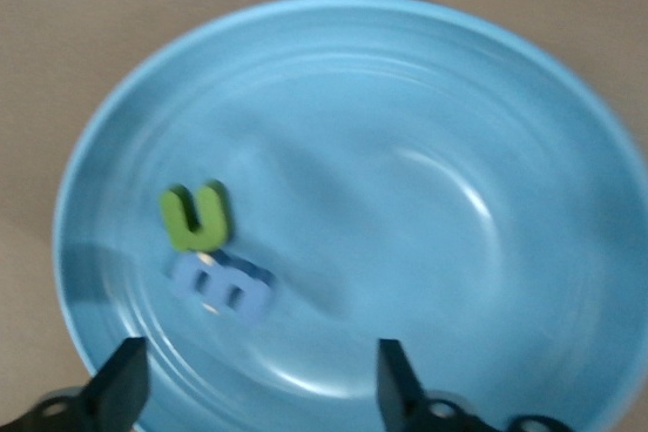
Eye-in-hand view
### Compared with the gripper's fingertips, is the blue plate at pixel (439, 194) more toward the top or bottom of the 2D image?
top

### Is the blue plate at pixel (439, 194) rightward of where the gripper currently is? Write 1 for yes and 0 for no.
1

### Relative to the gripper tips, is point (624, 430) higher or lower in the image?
lower

